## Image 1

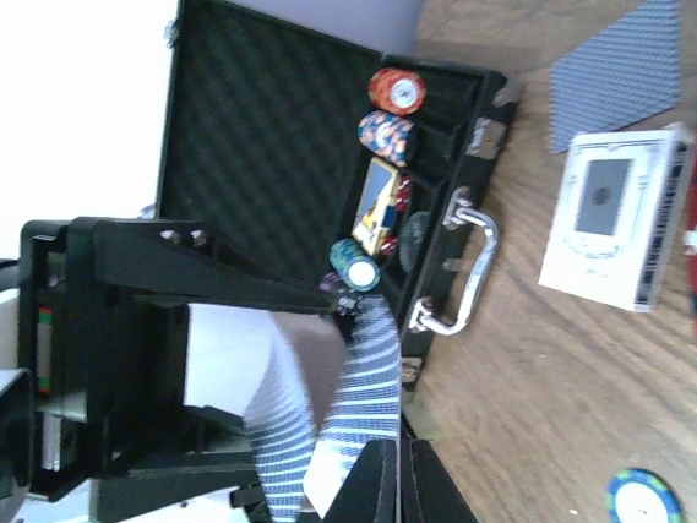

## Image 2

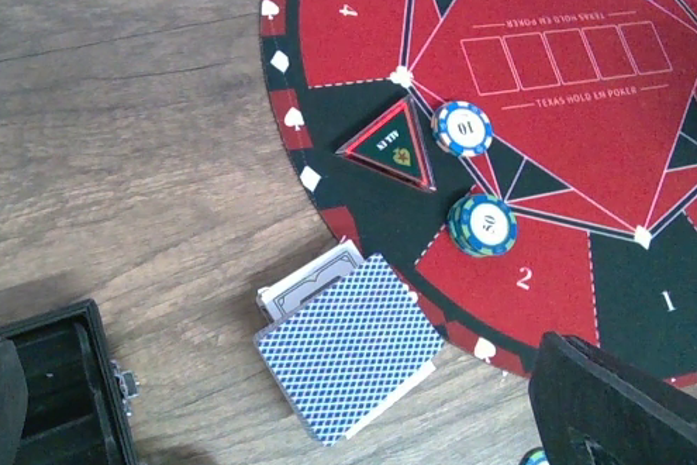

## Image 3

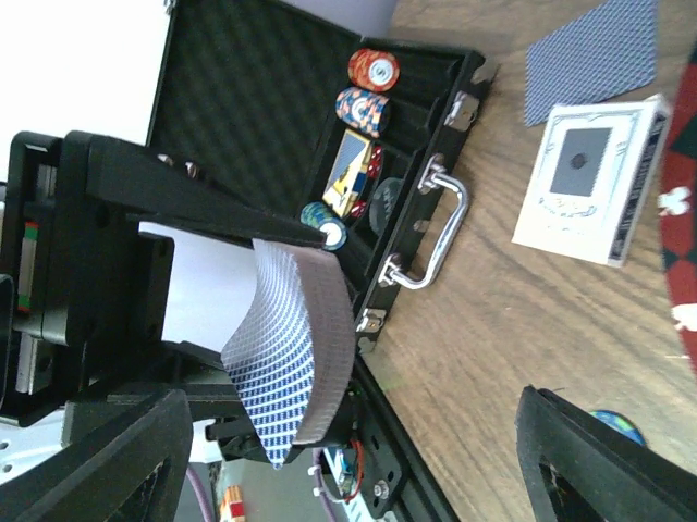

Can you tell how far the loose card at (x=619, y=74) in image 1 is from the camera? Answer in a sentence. The distance between the lens and the loose card at (x=619, y=74) in image 1 is 27.5 cm.
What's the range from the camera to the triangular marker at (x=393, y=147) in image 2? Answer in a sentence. The depth of the triangular marker at (x=393, y=147) in image 2 is 36.9 cm.
